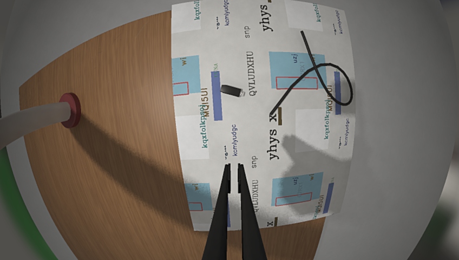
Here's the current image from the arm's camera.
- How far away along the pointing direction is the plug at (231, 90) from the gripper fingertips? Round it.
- 18 cm
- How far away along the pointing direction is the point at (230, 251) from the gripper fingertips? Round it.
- 5 cm
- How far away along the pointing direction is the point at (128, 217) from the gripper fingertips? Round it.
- 8 cm
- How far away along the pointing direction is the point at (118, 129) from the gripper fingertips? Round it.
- 16 cm
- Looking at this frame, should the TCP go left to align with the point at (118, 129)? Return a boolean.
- true
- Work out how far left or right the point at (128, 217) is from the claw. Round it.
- 28 cm to the left
